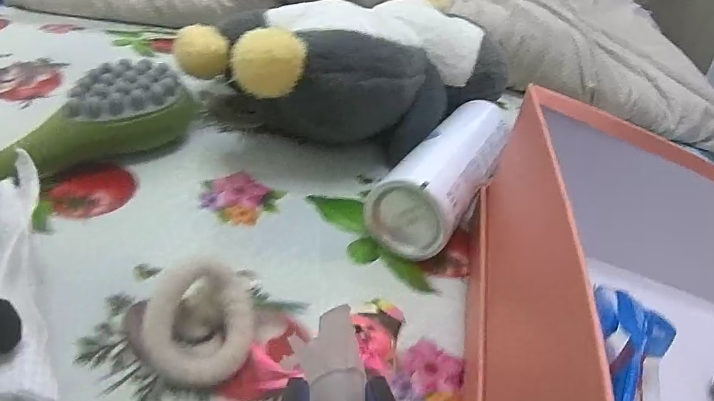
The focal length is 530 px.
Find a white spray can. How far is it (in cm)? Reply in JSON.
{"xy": [438, 181], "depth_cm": 32.8}
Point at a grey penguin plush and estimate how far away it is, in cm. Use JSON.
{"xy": [345, 74], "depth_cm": 34.4}
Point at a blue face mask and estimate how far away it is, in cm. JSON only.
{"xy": [631, 334], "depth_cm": 21.8}
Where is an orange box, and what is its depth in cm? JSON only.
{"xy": [536, 278], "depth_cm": 21.5}
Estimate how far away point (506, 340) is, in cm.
22.8
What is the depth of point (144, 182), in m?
0.35
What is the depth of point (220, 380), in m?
0.25
